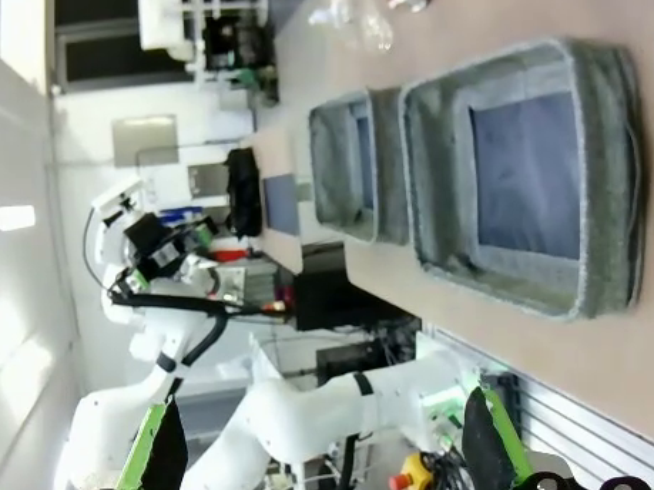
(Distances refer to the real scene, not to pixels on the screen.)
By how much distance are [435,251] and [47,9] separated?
20.193 feet

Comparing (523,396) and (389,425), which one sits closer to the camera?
(523,396)

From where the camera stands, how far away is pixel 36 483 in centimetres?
316.9

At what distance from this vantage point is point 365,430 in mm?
885

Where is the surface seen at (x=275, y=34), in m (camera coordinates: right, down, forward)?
(-0.450, -1.984, 4.649)

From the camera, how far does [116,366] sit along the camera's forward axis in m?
5.83

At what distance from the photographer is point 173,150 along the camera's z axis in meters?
5.87

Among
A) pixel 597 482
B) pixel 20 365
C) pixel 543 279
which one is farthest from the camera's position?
pixel 20 365

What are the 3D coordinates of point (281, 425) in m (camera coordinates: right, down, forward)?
(-0.070, 0.287, 0.798)

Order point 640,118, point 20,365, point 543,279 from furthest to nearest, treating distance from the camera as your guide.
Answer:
point 20,365 → point 543,279 → point 640,118

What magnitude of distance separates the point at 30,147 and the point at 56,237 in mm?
1199

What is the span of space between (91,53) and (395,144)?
236.51 inches

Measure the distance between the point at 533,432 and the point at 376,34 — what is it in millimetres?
681

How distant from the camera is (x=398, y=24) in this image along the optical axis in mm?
739

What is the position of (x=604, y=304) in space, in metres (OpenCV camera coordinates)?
(0.219, 0.043, 0.369)

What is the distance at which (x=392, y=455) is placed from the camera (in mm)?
2741

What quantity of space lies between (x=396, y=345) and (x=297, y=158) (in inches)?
50.61

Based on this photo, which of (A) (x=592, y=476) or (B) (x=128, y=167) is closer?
(A) (x=592, y=476)

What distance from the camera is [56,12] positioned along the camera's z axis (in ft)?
17.41

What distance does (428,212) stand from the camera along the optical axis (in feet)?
2.01

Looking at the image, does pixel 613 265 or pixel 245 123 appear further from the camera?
pixel 245 123

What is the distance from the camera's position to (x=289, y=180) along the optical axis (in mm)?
1965

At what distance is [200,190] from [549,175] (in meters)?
5.78
